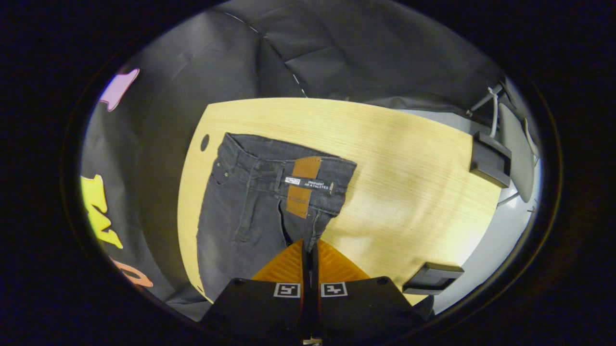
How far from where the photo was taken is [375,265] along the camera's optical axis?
5.72 inches

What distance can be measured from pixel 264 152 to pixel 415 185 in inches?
8.52

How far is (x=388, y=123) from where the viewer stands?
0.536 ft

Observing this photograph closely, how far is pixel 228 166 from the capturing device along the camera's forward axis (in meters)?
0.269

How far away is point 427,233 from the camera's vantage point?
12.6cm

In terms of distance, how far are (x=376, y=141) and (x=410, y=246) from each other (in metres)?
0.149

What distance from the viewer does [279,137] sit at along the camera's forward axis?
9.19 inches

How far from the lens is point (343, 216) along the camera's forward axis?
0.571ft

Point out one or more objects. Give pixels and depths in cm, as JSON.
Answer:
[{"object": "jeans", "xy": [250, 211], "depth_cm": 22.5}]

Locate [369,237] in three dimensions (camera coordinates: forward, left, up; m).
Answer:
(0.156, -0.070, -0.079)

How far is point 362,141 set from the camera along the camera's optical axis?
176 mm

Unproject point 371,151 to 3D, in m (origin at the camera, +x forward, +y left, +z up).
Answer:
(0.170, -0.074, 0.034)

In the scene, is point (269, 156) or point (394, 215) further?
point (269, 156)

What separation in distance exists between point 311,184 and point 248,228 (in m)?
0.139

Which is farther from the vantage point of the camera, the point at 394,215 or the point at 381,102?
the point at 381,102

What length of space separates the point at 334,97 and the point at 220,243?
37.06 inches

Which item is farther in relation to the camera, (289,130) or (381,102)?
(381,102)

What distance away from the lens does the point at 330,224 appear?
0.180 meters
